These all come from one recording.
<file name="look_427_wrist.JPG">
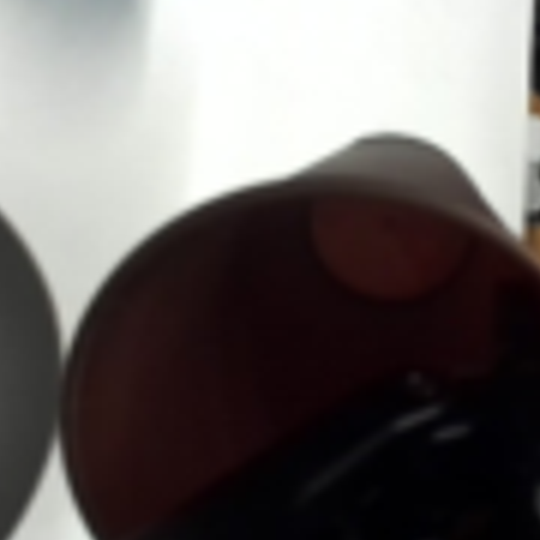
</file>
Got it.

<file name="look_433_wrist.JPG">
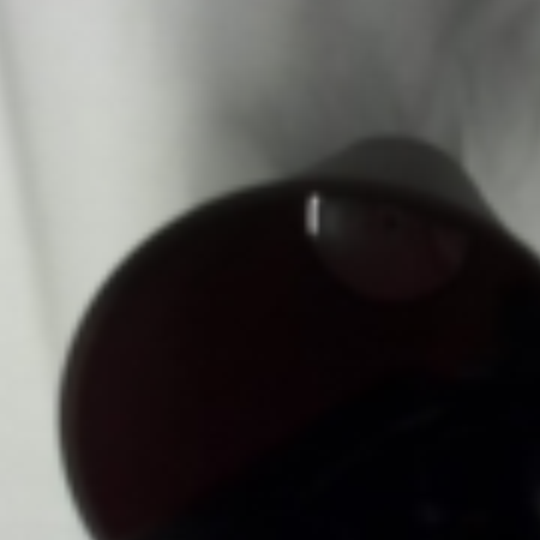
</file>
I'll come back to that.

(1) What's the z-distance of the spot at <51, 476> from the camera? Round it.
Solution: 31cm
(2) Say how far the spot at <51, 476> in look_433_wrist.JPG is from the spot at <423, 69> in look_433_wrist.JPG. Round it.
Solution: 21cm
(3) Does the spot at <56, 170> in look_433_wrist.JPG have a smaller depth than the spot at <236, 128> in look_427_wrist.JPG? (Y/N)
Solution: Y
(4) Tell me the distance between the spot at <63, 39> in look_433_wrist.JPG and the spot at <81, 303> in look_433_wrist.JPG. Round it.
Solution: 9cm
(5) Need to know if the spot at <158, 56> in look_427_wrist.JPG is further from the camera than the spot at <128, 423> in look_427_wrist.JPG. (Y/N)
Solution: Y
